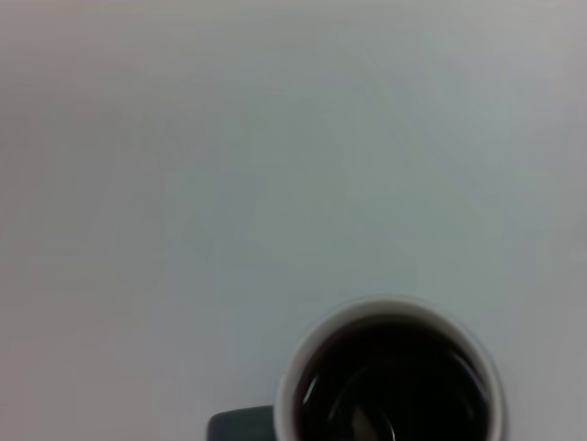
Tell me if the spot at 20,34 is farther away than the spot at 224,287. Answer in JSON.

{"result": true}

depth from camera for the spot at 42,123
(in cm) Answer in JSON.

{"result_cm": 42}

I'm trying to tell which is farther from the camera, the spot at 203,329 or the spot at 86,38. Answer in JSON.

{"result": "spot at 86,38"}

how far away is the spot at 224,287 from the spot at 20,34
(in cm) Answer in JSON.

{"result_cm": 24}

